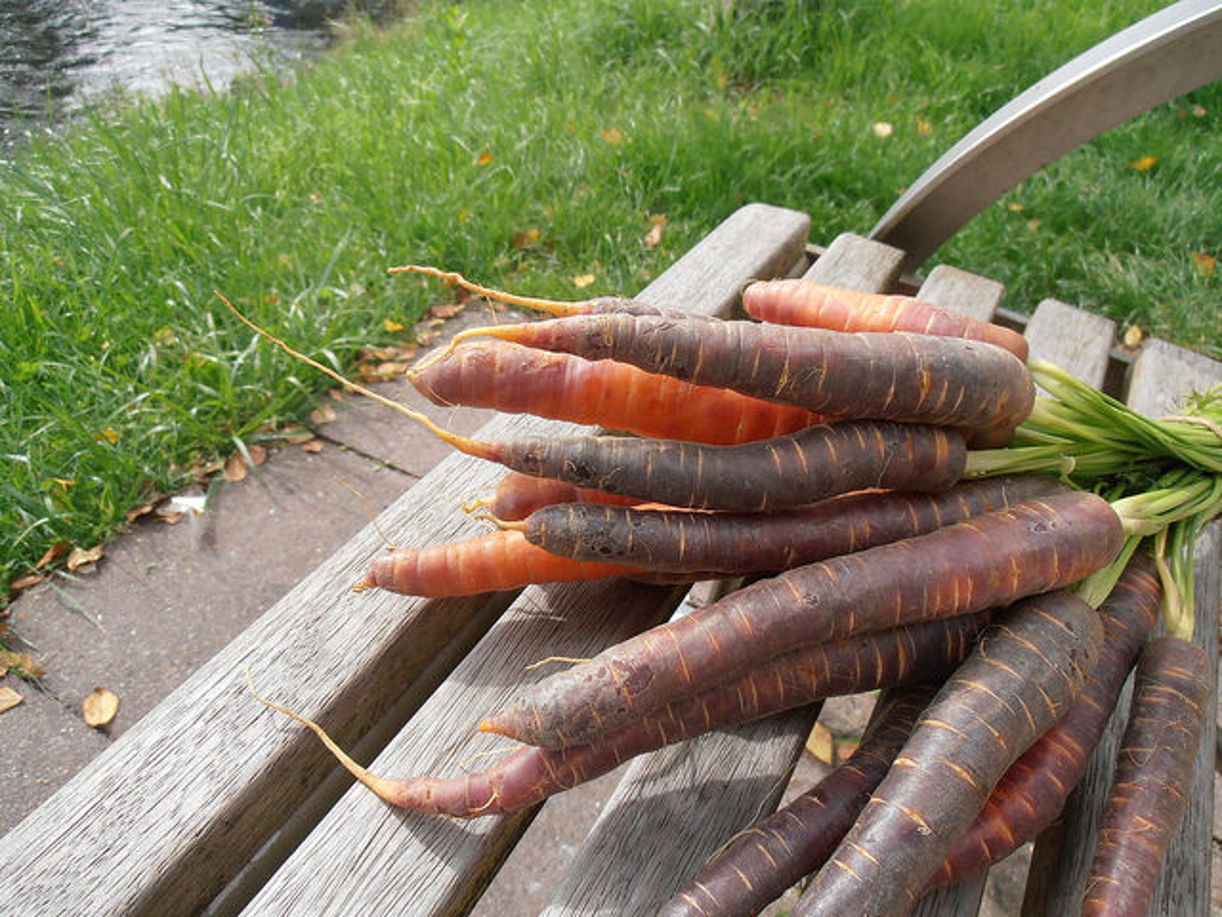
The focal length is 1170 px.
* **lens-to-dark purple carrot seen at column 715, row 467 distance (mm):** 367
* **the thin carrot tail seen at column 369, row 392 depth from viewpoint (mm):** 371
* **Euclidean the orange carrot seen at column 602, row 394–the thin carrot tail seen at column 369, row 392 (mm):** 78
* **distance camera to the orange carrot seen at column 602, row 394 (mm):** 396
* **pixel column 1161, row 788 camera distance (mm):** 357
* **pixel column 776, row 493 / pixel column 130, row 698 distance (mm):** 337
